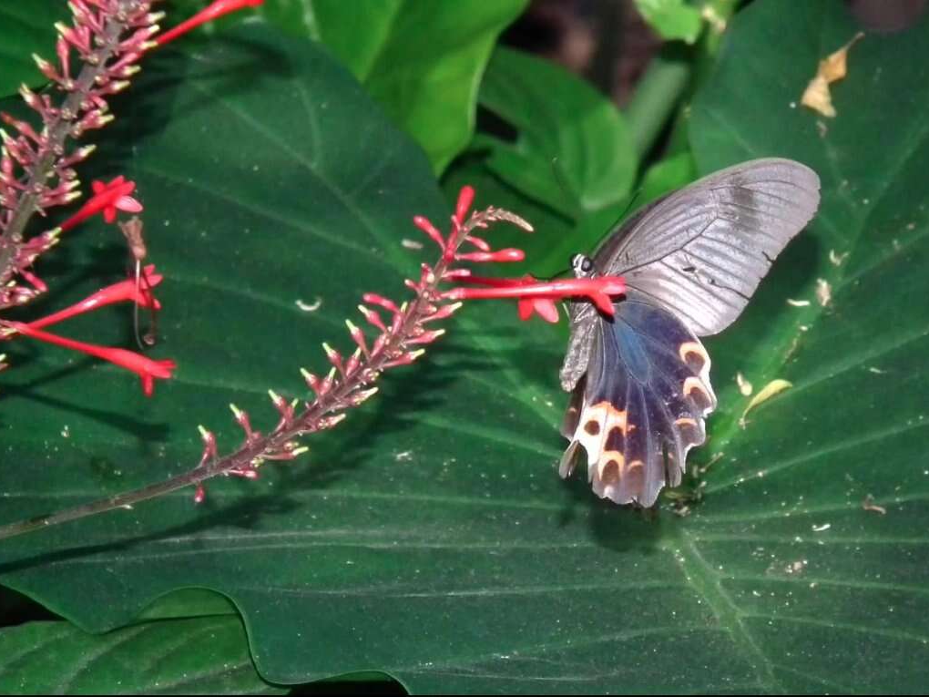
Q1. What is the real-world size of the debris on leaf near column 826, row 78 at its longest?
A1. about 18 mm

